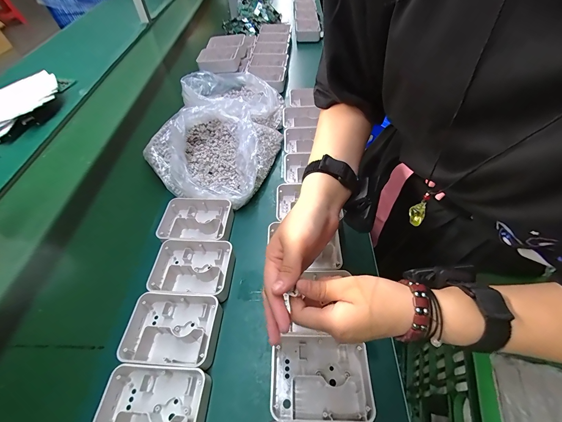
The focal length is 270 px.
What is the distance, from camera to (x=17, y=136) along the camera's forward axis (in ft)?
2.548

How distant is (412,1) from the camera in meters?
0.200

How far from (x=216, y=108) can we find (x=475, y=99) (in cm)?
54.0

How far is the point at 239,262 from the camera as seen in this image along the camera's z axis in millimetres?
490

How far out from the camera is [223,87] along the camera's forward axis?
0.818 meters

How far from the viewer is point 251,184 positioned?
0.542 metres

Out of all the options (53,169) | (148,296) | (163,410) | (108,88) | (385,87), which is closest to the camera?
(385,87)

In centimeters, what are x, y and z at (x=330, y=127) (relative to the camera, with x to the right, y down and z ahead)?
(6.3, -10.7, 34.2)

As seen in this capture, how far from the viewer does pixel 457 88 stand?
197mm

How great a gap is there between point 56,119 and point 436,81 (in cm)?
101.3

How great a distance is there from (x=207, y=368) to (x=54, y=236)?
0.460 meters

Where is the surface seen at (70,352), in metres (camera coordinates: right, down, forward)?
(-0.331, 0.222, 0.419)

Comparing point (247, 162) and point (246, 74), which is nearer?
point (247, 162)

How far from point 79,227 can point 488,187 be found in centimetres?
75.1

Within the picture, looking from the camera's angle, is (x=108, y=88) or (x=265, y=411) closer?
(x=265, y=411)

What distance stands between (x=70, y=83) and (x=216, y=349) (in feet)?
3.429

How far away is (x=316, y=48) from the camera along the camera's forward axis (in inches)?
42.07

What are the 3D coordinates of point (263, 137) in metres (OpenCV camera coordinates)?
(-0.043, -0.179, 0.645)

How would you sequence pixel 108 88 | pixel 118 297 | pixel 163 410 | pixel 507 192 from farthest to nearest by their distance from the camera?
pixel 108 88 → pixel 118 297 → pixel 163 410 → pixel 507 192

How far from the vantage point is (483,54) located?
0.175 meters

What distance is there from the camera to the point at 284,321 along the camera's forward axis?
0.777 ft

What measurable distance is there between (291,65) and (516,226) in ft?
3.417

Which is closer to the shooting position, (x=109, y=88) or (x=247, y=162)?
(x=247, y=162)
